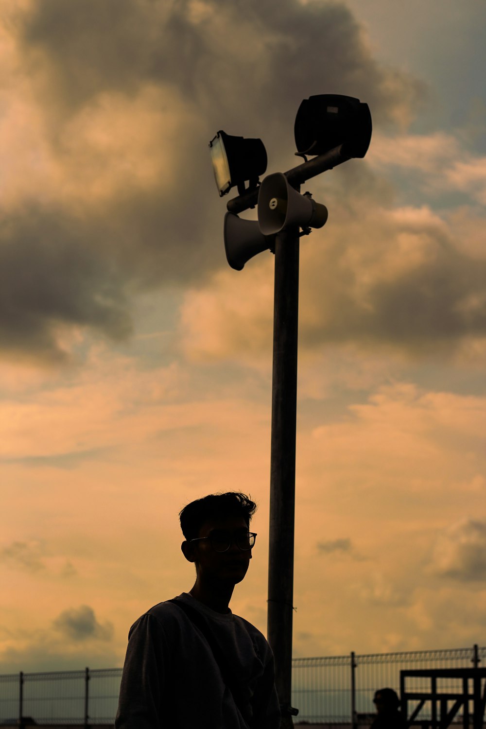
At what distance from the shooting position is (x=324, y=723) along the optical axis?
1662 cm

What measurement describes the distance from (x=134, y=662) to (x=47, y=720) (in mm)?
19659

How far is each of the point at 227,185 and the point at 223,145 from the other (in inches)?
12.9

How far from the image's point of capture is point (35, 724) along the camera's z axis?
2198 centimetres

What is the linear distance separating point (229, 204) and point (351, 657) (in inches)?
387

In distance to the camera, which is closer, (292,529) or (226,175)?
(292,529)

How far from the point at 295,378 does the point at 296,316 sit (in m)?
0.48

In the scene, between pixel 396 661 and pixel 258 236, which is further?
pixel 396 661

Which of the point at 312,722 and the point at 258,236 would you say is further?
the point at 312,722

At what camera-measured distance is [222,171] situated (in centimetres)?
874

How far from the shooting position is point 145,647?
10.7 ft

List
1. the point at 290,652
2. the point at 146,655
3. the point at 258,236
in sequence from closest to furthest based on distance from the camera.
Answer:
the point at 146,655
the point at 290,652
the point at 258,236

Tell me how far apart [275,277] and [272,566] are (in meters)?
2.13

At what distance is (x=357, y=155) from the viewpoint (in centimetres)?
772

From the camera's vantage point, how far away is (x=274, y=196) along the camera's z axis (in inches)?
324

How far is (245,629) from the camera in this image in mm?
3648

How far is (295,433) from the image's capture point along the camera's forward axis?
24.0ft

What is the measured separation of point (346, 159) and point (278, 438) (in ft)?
6.81

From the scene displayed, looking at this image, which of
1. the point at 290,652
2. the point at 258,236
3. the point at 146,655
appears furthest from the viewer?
the point at 258,236

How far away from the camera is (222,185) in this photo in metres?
8.81

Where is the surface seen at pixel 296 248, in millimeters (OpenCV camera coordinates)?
(396, -858, 7965)

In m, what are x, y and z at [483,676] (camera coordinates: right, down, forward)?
(3.07, 3.98, 13.80)

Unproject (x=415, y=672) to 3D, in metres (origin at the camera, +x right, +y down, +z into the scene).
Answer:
(2.40, 4.27, 14.99)
